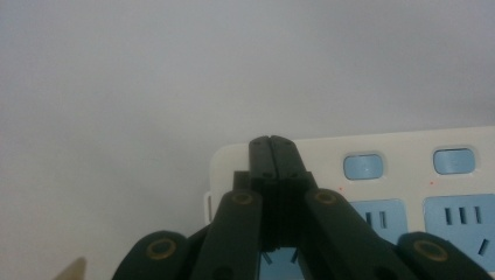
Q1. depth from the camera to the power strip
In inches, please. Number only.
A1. 4.7

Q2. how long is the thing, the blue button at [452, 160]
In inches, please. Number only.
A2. 0.7

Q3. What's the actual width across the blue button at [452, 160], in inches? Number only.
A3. 0.4

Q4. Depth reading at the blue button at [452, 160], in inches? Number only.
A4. 4.7

